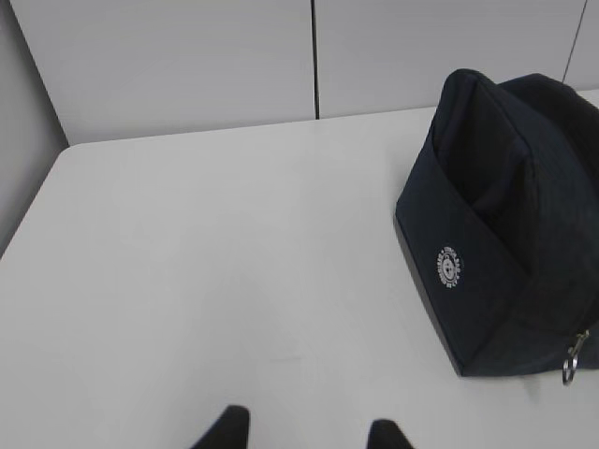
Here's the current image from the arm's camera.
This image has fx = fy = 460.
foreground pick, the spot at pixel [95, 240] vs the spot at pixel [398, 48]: The spot at pixel [95, 240]
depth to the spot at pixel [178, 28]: 57.8 cm
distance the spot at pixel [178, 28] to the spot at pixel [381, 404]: 48.8 cm
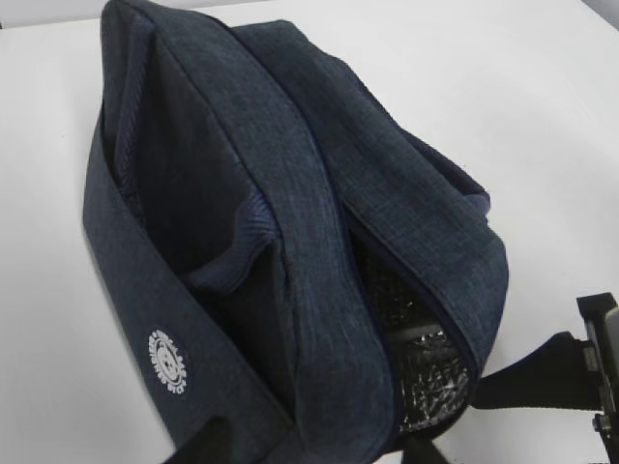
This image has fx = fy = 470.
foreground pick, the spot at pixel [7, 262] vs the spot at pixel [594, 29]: The spot at pixel [7, 262]
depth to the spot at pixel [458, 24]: 62.2 cm
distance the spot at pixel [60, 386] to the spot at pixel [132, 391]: 3.8 cm
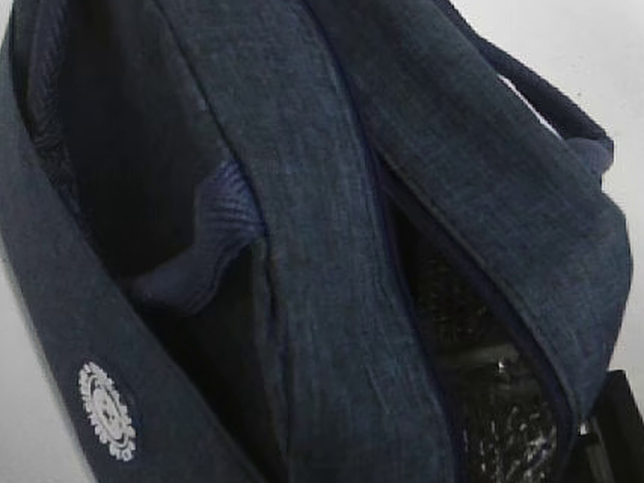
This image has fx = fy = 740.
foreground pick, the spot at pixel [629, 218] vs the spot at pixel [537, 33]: The spot at pixel [629, 218]
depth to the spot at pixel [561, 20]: 47.4 cm
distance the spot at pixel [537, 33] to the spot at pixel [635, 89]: 6.9 cm
